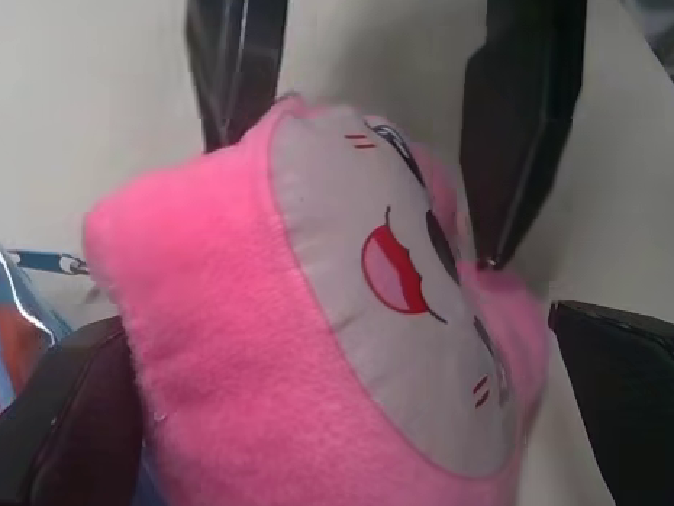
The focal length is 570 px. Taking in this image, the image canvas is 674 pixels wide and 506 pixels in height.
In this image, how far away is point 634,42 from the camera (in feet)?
0.693

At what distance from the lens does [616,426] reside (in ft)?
0.273

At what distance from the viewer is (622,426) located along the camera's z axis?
3.22 inches

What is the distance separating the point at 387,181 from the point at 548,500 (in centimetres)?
7.7

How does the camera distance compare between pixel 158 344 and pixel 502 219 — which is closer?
pixel 158 344

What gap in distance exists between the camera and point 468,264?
13.7cm

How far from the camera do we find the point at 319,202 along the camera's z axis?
0.082 m

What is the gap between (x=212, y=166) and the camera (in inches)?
3.24

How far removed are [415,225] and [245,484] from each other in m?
0.048

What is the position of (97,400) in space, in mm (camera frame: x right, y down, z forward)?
(-29, 18, 67)

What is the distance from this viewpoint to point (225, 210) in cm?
7.9

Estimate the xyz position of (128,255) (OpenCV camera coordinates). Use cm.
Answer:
(-3.0, 0.0, 8.0)

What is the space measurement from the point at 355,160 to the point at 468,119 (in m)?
0.063

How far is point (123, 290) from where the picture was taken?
0.080 meters

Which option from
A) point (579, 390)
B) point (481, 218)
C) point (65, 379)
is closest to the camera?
point (65, 379)

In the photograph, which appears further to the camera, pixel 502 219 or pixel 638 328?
pixel 502 219

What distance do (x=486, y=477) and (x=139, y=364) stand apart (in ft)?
0.177

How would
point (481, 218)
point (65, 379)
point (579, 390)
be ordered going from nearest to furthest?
point (65, 379), point (579, 390), point (481, 218)

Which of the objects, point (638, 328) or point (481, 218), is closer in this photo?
point (638, 328)

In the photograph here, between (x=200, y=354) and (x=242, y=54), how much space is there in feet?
0.173

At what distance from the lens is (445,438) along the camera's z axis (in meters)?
0.081

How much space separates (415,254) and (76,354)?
0.052 meters

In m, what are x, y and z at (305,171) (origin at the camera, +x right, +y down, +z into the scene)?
(-0.005, -0.012, 0.083)
